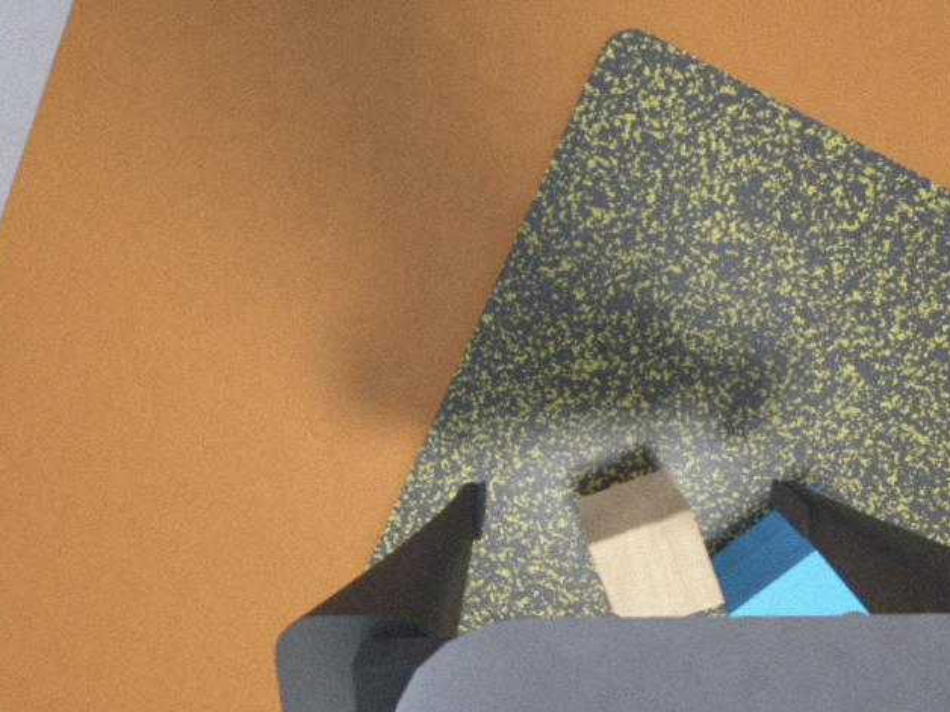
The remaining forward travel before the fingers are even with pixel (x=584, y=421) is 3 centimeters.
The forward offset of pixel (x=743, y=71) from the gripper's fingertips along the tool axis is 4 centimeters.
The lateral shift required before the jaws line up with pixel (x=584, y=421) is 1 centimeter left.
